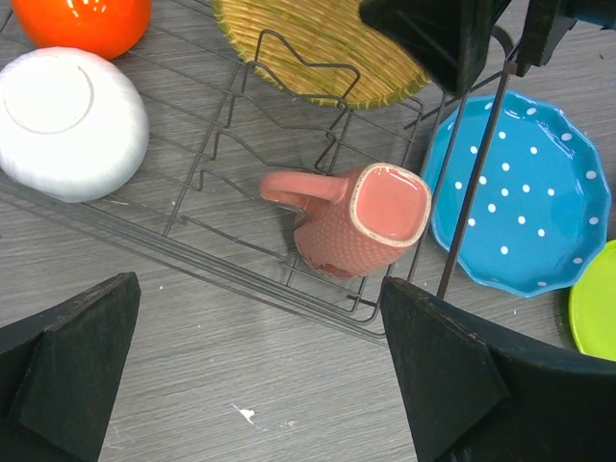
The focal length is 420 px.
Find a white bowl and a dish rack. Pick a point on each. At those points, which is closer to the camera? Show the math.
White bowl: pixel (65, 122), depth ~ 27.5 cm
Dish rack: pixel (188, 217), depth ~ 36.3 cm
Compare the depths: 27.5 < 36.3
Answer: white bowl
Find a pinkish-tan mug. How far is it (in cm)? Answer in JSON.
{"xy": [366, 206], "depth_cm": 25.0}
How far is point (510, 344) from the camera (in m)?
0.083
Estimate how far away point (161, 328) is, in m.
0.346
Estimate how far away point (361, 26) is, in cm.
31.5
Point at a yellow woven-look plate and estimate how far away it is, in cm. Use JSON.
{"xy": [320, 26], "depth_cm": 33.0}
